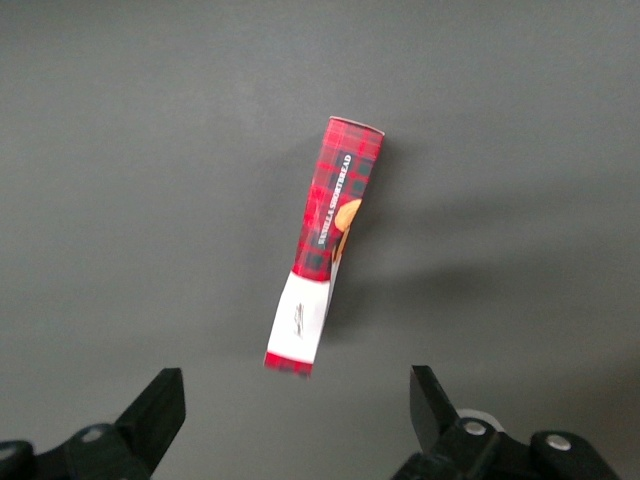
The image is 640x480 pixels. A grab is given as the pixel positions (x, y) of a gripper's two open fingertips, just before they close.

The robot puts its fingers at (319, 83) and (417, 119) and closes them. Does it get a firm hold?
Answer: No

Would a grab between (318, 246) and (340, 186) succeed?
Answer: No

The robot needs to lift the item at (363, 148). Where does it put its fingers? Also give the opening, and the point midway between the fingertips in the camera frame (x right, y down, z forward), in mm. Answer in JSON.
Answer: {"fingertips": [[286, 242], [353, 261]], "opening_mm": 57, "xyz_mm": [-2, 6, 323]}

